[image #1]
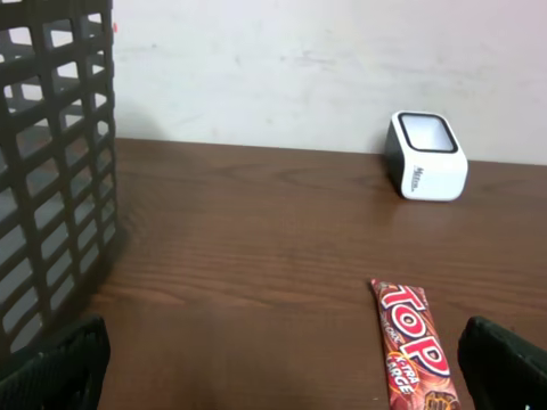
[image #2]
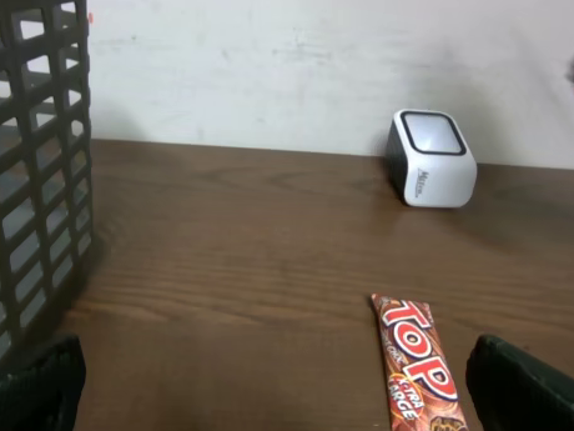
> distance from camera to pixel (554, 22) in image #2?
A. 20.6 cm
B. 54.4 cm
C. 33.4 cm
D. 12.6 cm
B
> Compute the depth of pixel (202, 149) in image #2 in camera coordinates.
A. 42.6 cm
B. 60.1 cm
B
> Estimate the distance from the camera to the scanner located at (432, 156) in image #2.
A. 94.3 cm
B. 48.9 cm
B
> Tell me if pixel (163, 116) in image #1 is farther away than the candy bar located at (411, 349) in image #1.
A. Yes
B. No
A
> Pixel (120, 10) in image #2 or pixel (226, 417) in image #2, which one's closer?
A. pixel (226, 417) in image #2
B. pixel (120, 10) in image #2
A
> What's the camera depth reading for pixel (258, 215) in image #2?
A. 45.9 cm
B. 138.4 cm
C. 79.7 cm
A
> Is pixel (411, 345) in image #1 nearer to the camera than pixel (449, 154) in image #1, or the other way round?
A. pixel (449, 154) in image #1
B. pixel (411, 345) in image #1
B
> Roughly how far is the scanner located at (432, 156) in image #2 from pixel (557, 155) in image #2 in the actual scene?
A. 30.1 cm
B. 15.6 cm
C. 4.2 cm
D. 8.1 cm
A
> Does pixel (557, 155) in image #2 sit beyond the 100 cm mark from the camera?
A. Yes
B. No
B
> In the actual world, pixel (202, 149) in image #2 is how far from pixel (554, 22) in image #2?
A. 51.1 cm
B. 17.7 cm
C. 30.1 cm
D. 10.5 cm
A
